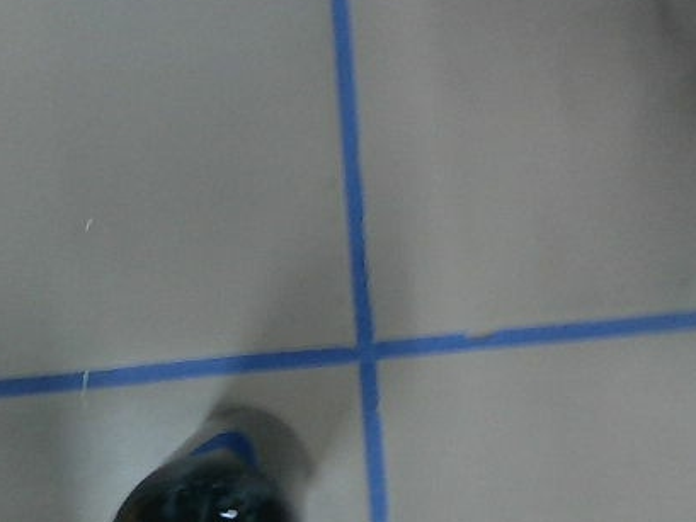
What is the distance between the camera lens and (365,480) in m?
0.425

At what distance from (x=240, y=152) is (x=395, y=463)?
18.9 centimetres

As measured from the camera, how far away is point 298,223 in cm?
42.8

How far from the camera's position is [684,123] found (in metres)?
0.434

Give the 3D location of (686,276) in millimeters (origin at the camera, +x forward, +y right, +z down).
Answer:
(432, 181, 8)

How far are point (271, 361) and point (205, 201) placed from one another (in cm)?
9.5

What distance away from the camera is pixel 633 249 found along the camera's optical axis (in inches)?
17.01

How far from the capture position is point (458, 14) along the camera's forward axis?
1.419ft

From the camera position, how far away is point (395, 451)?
42.6 cm

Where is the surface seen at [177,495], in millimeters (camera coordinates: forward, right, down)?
(267, -58, 81)

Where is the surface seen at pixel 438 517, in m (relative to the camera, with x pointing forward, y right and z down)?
(0.426, 0.048, 0.139)

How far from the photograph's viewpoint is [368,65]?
431 mm

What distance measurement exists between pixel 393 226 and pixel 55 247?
186mm

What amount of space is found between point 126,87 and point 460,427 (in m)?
0.260

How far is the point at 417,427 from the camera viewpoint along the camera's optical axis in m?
0.427

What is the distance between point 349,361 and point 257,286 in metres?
0.064

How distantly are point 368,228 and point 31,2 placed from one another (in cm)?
22.4

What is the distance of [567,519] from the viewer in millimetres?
428
